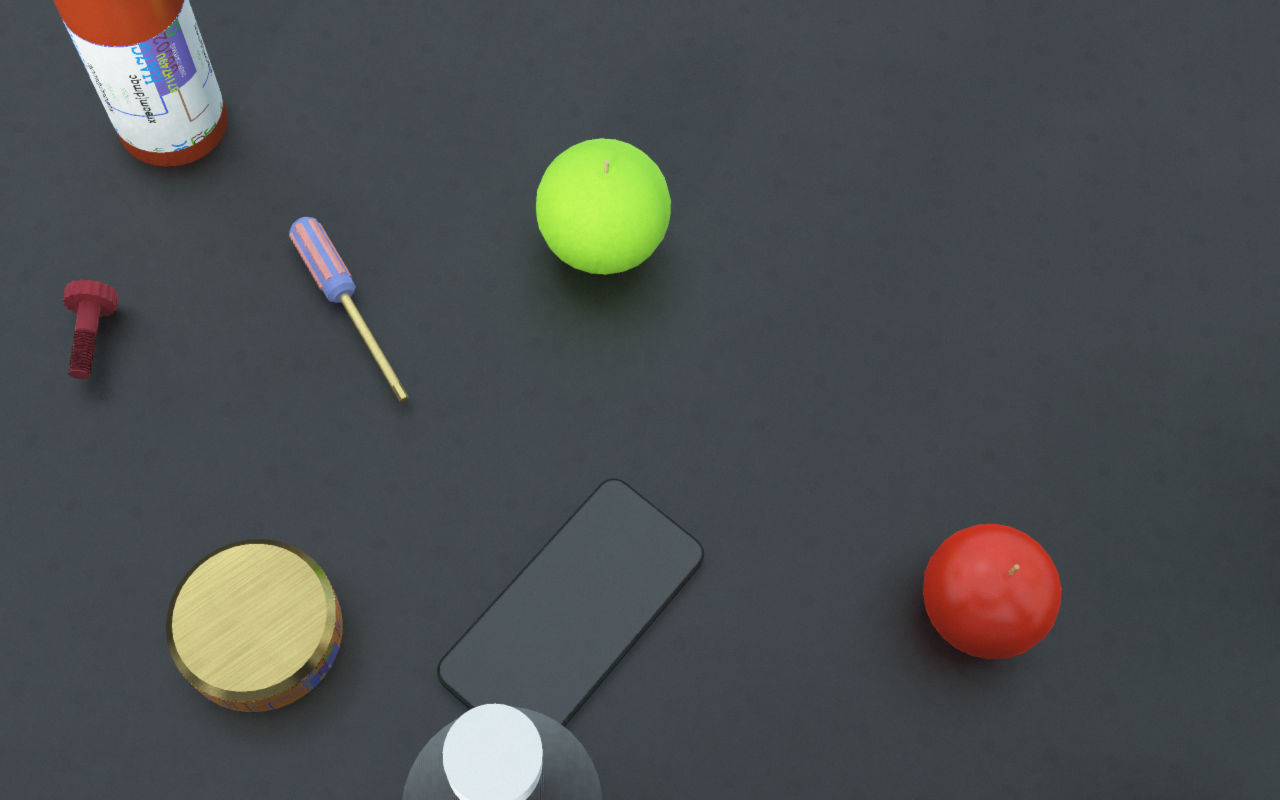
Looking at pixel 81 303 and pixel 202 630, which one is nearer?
pixel 202 630

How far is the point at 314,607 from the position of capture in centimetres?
69.4

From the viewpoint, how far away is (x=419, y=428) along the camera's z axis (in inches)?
30.56

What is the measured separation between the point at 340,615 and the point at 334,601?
1.9cm

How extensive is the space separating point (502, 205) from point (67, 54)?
298 mm

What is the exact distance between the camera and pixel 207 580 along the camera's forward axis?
0.696m

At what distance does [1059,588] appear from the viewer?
70.9 centimetres

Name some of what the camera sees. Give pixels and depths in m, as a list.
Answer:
- phone (574,607): 0.730 m
- can (254,625): 0.688 m

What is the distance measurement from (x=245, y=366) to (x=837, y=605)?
1.195 ft

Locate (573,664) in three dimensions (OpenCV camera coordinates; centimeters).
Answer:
(-3.5, 14.0, 71.8)

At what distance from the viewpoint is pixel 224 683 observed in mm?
675

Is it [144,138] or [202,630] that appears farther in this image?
[144,138]

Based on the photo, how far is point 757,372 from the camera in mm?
805

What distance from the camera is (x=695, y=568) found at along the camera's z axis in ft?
2.444

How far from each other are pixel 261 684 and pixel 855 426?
35.9 cm

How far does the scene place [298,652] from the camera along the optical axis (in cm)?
68.4

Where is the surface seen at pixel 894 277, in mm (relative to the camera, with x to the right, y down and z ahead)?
(157, -76, 839)
